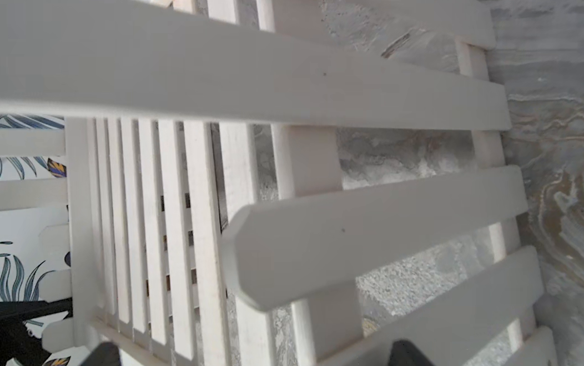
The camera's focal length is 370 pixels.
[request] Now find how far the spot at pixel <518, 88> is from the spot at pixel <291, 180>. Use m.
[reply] 0.15 meters
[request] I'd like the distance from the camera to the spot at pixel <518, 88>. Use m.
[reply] 0.19 meters
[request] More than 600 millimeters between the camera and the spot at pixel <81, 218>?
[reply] no
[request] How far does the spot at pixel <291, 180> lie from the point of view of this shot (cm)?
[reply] 10 centimeters
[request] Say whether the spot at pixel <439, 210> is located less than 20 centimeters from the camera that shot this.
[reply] yes
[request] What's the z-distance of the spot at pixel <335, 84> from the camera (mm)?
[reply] 103 millimeters
